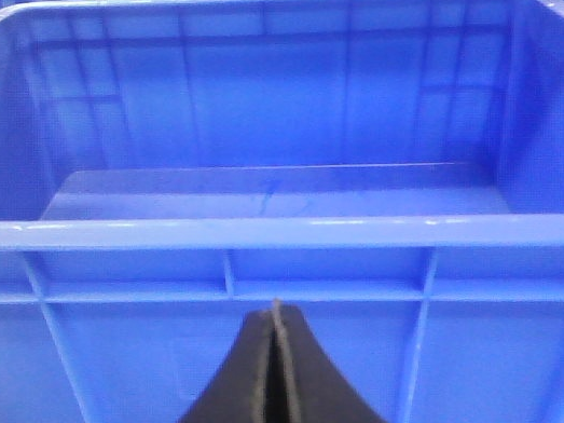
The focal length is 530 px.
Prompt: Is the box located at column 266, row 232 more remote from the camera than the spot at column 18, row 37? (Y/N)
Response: N

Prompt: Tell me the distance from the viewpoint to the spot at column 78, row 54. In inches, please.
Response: ~17.8 inches

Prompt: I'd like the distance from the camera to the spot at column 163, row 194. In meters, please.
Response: ~0.480 meters

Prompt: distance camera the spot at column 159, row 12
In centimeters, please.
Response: ~43.2 centimeters

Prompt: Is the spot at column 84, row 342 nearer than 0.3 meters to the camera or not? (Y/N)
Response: Y

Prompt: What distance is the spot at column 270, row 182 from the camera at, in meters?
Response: ~0.493 meters

